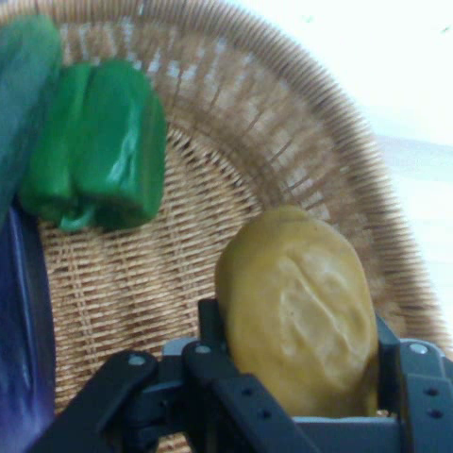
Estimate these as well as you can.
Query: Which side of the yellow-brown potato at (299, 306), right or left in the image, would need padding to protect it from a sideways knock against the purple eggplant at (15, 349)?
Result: left
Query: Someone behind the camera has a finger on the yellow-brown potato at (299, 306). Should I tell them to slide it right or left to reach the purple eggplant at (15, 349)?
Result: left
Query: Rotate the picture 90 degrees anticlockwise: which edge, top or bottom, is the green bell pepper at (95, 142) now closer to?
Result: bottom
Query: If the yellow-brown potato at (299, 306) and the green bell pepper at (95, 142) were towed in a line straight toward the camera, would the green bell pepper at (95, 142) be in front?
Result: no
